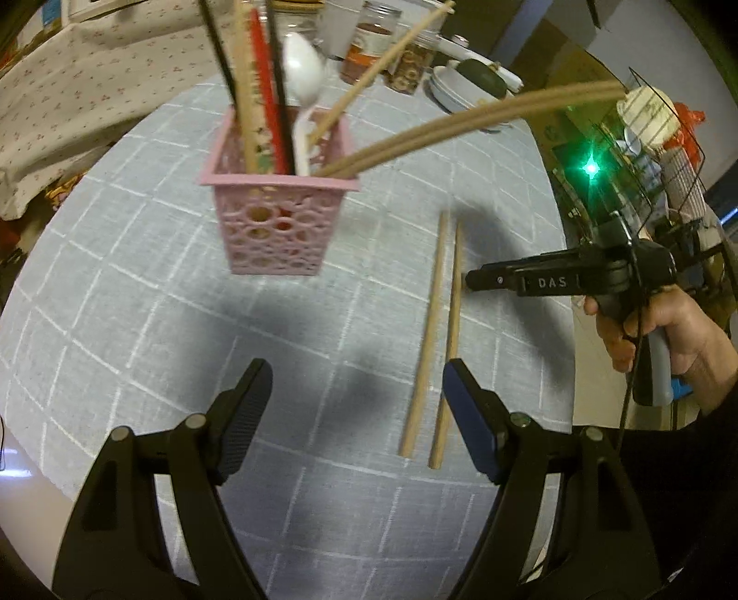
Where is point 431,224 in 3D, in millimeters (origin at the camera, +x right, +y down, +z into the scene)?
(75, -68, 274)

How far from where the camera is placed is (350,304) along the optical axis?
21.6 centimetres

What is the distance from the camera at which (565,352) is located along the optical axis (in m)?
0.26

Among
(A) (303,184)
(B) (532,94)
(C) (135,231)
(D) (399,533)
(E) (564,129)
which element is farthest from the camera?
(E) (564,129)

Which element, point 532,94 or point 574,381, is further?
point 574,381

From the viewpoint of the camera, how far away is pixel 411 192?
11.26 inches

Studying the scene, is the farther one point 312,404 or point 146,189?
point 146,189

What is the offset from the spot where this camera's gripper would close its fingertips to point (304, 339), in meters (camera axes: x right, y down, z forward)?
(-0.037, -0.001, 0.065)

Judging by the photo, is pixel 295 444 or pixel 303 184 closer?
pixel 303 184

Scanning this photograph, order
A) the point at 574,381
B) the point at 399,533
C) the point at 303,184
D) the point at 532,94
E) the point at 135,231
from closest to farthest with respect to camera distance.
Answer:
the point at 532,94 → the point at 303,184 → the point at 399,533 → the point at 135,231 → the point at 574,381

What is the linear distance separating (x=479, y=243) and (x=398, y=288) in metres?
0.12

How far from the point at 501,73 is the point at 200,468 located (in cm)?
68.4

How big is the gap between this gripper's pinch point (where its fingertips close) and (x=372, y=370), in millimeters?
74

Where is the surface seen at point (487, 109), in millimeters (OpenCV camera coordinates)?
(51, -71, 85)

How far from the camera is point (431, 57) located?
335 mm

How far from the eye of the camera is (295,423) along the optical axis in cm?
17.1

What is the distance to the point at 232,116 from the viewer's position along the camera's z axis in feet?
0.44

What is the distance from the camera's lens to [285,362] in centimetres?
18.6

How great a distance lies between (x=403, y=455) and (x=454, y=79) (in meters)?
0.52

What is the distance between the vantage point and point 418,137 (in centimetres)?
10.5

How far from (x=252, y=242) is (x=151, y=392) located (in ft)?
0.41

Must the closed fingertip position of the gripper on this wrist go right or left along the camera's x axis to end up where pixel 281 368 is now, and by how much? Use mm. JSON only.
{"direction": "left", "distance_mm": 51}

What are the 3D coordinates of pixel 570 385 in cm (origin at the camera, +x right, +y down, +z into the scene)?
(24.7, 10.9, 24.6)

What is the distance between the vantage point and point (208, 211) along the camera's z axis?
21.2 centimetres

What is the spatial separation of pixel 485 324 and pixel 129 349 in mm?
298

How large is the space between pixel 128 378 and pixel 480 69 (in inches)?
23.42

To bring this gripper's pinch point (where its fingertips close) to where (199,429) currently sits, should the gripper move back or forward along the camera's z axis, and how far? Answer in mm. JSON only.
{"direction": "back", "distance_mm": 64}
